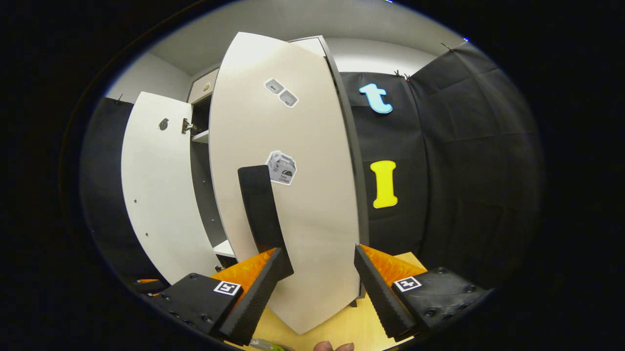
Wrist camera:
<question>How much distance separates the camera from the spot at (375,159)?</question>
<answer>Roughly 0.898 meters</answer>
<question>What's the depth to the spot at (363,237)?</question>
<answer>Roughly 0.313 meters</answer>
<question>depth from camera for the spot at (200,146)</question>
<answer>Roughly 0.454 meters</answer>
